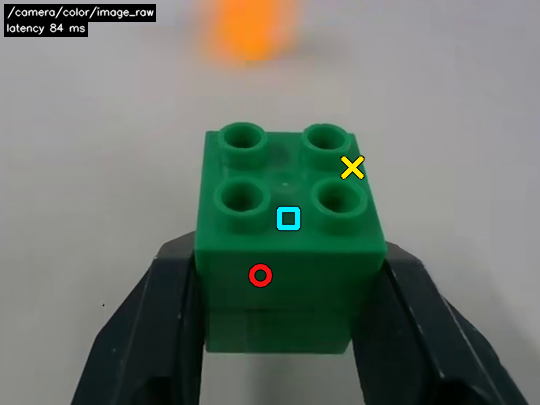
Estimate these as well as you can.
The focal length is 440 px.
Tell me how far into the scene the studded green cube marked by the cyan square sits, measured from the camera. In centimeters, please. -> around 7.7 centimetres
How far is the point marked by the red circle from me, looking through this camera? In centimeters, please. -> around 7.6 centimetres
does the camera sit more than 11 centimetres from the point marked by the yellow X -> no
